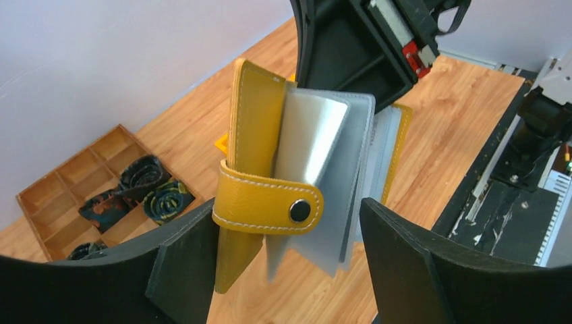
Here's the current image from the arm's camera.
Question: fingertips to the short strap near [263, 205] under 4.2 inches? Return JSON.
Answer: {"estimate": true}

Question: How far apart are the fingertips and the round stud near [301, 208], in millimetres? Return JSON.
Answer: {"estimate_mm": 39}

